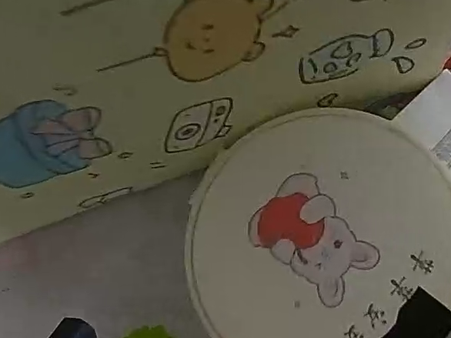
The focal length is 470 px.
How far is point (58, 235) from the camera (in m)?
0.133
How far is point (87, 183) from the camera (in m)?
0.113
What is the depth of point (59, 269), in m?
0.130
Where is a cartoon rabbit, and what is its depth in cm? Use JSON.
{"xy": [302, 230], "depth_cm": 11.8}
